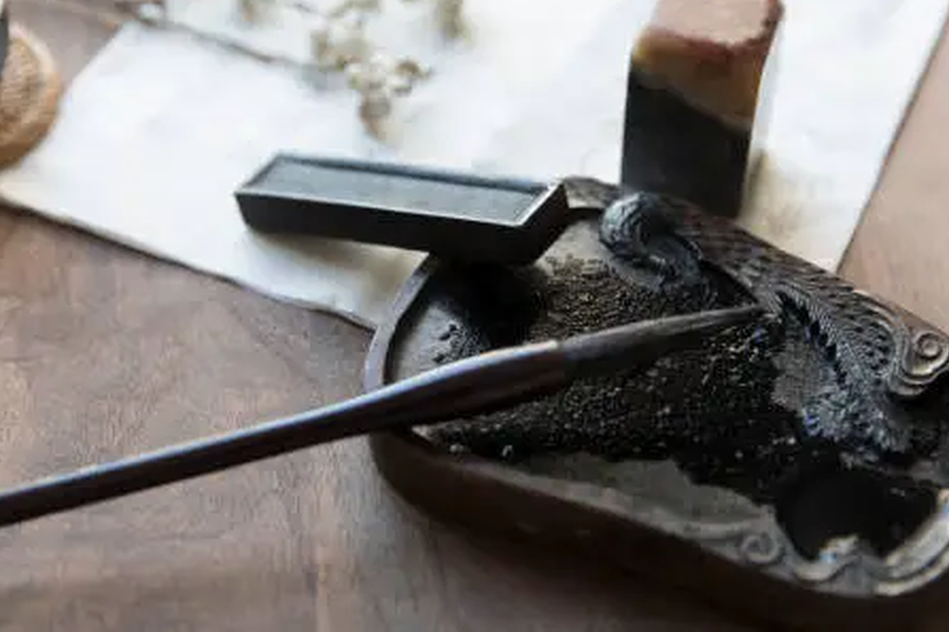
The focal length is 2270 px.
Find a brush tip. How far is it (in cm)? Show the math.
Pixel: (654, 336)
Endpoints: (567, 355), (763, 312)
Size in the image = sqrt((763 - 567)**2 + (355 - 312)**2) = 201 px
Physical size ~ 5.4 cm
Distance = focal length * physical size / size in the image = 2270 * 5.4 / 201 = 61.0 cm
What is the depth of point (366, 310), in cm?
68.8
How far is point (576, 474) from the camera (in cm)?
62.0
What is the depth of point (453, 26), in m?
0.771
